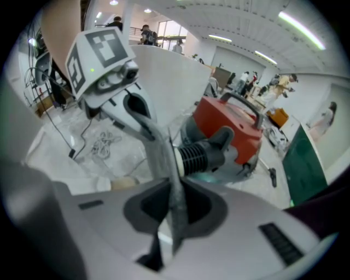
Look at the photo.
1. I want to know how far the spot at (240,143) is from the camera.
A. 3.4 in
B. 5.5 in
B
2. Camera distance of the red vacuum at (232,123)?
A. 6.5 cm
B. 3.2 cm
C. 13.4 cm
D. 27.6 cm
C
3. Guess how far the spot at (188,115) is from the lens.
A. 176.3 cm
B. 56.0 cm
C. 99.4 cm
C
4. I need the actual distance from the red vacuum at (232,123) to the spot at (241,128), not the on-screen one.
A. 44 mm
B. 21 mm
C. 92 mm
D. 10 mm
B
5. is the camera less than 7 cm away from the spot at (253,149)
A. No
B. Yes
A
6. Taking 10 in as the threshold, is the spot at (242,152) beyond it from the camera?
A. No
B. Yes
A
